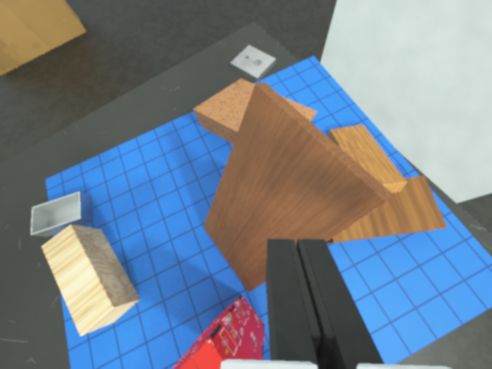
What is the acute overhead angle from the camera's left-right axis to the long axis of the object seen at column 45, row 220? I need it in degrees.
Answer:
18
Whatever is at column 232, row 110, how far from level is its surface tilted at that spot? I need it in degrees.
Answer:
21
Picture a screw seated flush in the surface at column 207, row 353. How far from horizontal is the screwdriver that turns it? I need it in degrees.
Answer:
90
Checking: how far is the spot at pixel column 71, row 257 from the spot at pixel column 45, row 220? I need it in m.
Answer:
0.13
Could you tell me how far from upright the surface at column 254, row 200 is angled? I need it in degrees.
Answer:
30
